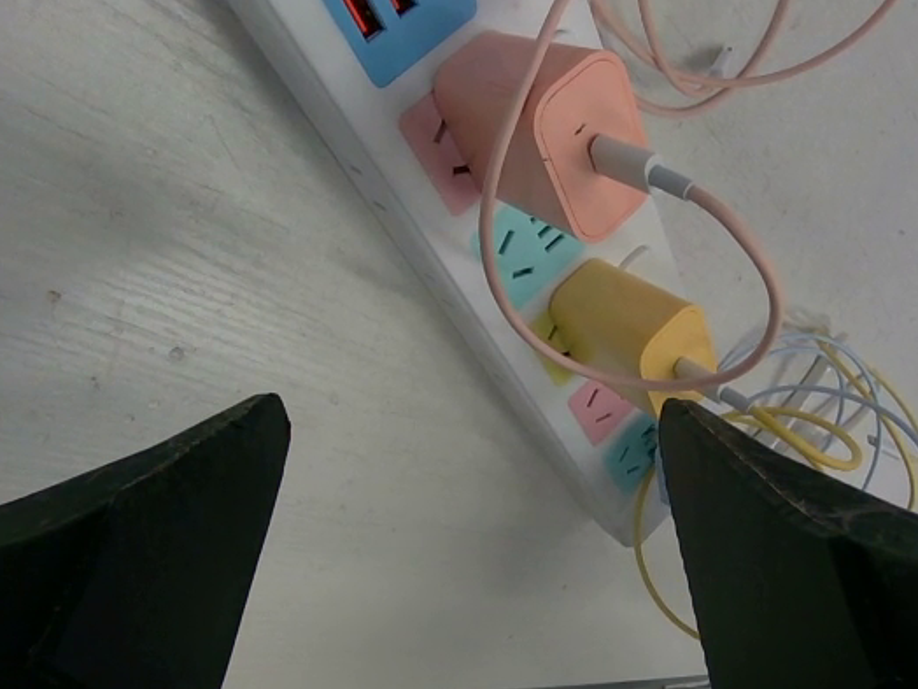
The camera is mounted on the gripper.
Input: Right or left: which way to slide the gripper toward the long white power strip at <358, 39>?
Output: I'd say left.
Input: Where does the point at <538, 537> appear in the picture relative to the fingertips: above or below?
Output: The point at <538, 537> appears below the fingertips in the picture.
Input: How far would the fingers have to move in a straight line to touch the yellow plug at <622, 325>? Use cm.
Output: 7.5 cm away.
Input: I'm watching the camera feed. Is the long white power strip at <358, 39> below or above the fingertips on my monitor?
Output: In the camera image, the long white power strip at <358, 39> is above the fingertips.
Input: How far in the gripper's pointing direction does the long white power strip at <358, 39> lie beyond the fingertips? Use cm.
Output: Looks like 7.4 cm.
